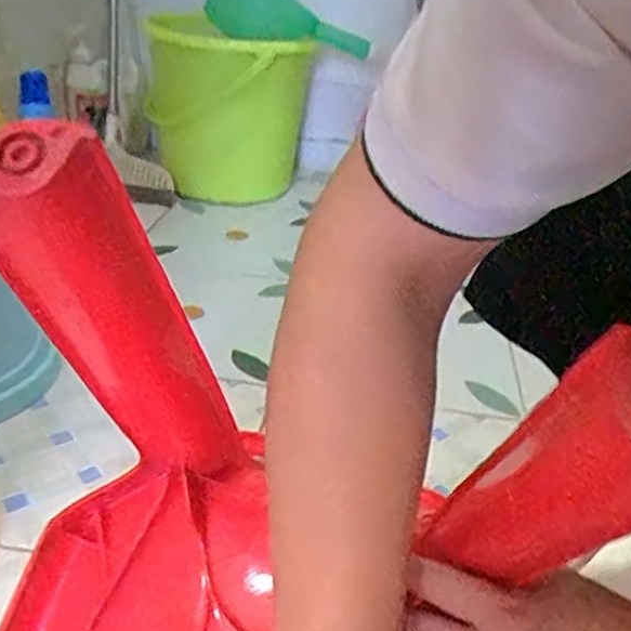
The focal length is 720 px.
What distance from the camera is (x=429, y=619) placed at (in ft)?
1.21

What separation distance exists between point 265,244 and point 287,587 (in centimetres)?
104.2

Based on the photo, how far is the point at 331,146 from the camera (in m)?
1.59

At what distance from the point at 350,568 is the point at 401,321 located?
0.12 meters

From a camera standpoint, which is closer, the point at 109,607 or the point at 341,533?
the point at 341,533

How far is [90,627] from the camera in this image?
40.6 cm

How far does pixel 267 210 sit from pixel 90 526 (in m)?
1.05

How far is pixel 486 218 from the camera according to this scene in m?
0.28

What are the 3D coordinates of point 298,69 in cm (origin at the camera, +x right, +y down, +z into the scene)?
(-3.2, -46.1, 136.9)

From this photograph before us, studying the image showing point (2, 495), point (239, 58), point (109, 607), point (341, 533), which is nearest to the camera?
point (341, 533)

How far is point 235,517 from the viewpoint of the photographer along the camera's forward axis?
42.1 cm

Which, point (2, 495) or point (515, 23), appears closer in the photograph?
point (515, 23)

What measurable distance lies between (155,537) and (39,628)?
3.20 inches

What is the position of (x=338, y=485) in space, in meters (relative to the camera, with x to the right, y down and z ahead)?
(0.010, 0.078, 0.331)

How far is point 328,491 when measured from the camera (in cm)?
33.0

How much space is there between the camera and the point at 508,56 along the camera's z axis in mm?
246

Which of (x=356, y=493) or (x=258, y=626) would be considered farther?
(x=258, y=626)

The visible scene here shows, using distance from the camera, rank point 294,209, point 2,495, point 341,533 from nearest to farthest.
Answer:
point 341,533
point 2,495
point 294,209

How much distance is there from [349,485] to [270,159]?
3.843 ft

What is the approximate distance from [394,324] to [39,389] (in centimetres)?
60.7

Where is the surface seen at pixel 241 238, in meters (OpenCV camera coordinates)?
(-0.133, -0.138, 1.312)

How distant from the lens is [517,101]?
253 mm

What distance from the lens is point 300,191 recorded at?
1481 millimetres
